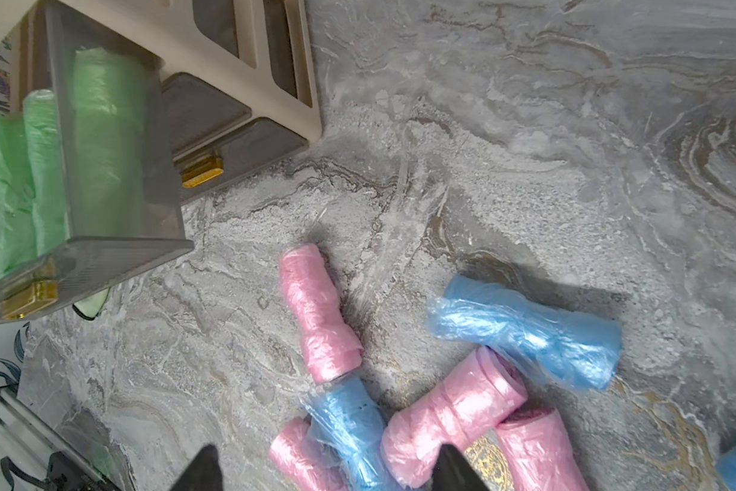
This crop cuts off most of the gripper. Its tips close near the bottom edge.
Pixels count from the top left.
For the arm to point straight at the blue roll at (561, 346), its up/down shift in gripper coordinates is 6.3 cm down.
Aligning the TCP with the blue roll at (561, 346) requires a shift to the right.
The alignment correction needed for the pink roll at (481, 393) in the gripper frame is 9.0 cm to the right and 9.8 cm down.
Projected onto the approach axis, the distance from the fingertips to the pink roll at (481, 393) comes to 11.7 cm.
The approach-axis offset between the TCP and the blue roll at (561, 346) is 11.6 cm.
